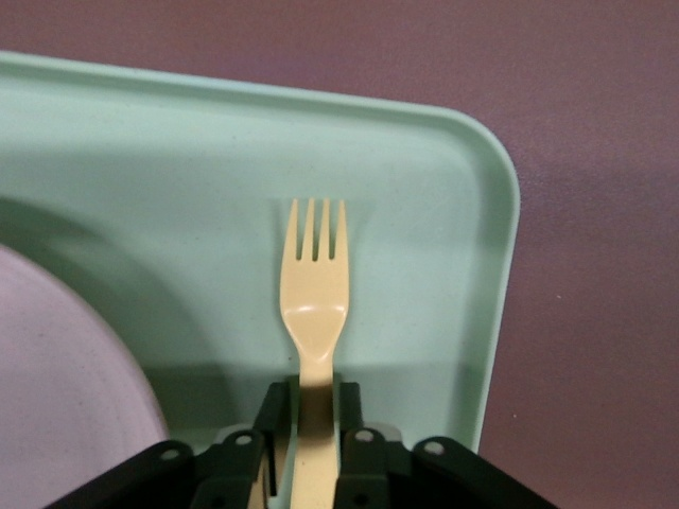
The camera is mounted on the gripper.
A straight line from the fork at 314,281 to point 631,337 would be 14 centimetres long.
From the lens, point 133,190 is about 14 centimetres away.
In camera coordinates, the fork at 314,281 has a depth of 15 centimetres.
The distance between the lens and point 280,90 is 14 centimetres.
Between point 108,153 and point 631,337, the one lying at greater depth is point 631,337.
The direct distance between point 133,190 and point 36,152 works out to 3 centimetres.
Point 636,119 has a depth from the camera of 16 centimetres.
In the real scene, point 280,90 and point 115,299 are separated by 10 centimetres, point to point.
